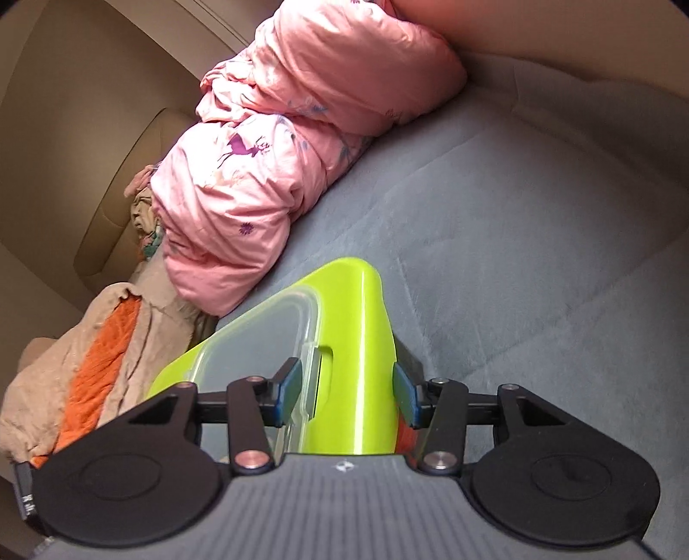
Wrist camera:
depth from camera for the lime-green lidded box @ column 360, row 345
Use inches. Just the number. 5.3
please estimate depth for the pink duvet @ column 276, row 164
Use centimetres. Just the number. 53.2
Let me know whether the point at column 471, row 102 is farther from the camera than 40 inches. no
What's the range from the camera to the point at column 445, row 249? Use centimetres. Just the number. 34.9
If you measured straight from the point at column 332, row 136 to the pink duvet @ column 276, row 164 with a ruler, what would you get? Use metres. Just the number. 0.156
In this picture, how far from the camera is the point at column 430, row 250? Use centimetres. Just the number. 36.6
